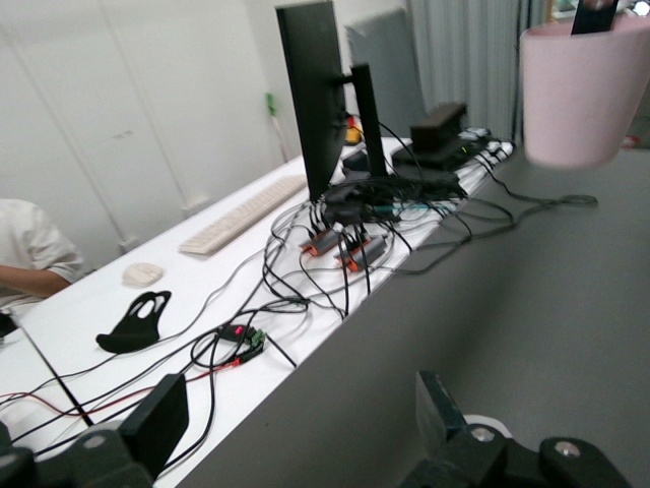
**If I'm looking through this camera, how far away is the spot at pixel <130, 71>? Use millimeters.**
1953

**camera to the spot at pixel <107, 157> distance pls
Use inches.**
76.7

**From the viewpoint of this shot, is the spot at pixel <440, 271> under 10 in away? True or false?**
false

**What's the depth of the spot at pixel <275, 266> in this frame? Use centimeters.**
85.4

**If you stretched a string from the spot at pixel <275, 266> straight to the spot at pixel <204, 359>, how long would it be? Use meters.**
0.265

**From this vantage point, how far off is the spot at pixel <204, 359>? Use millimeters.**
651

